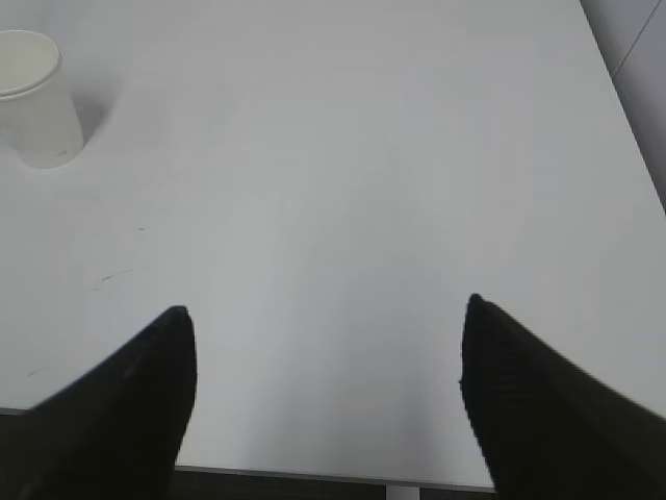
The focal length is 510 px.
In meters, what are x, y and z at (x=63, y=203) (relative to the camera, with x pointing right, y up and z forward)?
(-0.212, 0.021, 0.403)

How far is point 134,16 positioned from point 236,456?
18.17 inches

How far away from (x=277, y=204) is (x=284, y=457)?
193mm

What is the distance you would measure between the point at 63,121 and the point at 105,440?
1.279ft

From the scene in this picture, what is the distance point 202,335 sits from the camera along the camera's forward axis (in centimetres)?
35.0

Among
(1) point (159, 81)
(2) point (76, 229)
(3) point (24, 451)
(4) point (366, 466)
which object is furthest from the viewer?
(1) point (159, 81)

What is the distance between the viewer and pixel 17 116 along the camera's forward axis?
36.8 centimetres

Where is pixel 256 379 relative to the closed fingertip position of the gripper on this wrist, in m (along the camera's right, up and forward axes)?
(-0.051, -0.072, 0.215)

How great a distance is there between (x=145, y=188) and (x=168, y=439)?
1.142 ft

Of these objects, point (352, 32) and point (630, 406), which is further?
point (352, 32)

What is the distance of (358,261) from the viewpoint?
393mm

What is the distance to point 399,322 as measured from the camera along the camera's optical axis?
0.367 meters

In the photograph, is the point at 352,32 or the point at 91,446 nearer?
the point at 91,446

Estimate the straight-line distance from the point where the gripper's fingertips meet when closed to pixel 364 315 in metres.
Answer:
0.250

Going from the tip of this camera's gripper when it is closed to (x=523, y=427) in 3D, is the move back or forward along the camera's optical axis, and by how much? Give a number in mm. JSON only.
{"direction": "back", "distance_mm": 31}

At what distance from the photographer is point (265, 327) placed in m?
0.356

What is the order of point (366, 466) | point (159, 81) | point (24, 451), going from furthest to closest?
1. point (159, 81)
2. point (366, 466)
3. point (24, 451)

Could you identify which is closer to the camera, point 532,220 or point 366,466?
point 366,466

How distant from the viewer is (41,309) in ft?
1.154

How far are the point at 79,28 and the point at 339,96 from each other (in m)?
0.279

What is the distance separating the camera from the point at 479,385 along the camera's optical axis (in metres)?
0.111

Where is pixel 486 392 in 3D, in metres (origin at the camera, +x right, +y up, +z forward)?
(0.031, -0.033, 0.107)

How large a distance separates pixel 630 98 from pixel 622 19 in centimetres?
10.0

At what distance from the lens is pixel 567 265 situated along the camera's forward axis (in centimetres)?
40.5

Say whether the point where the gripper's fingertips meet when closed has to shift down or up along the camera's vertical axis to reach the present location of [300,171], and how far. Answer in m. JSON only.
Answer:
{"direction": "up", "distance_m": 0.077}

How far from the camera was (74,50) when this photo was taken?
0.508m

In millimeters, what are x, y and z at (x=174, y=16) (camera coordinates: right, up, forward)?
(-173, 231, 553)
